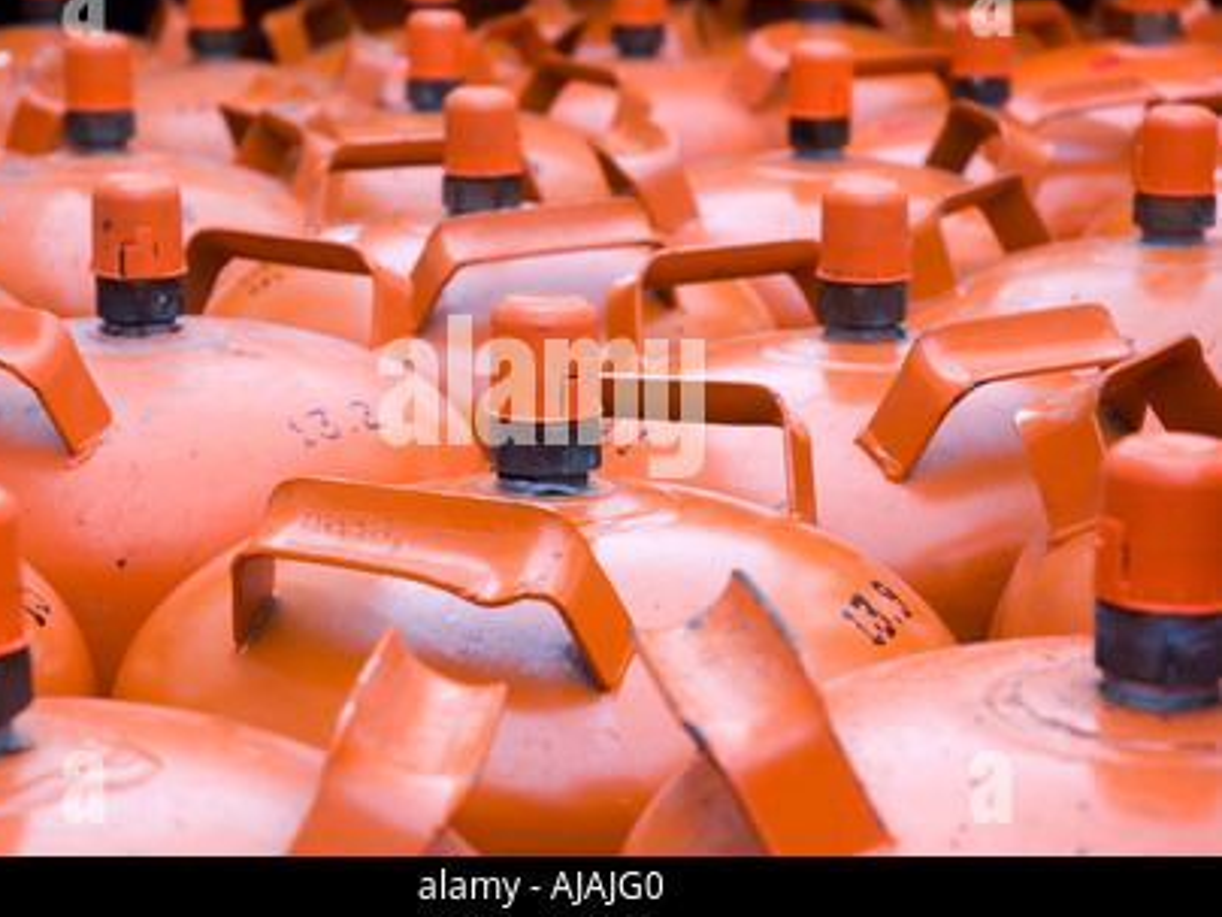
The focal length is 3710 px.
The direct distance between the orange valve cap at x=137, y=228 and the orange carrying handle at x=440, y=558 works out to 0.38 meters.
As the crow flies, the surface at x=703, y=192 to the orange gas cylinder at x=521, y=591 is 0.84 meters.
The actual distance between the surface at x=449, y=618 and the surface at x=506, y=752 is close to 0.06 meters.
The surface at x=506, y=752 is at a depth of 1.22 meters.
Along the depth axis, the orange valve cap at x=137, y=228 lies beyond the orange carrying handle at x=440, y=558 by 0.33 meters.
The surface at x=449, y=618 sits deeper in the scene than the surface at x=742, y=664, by 0.20 meters.
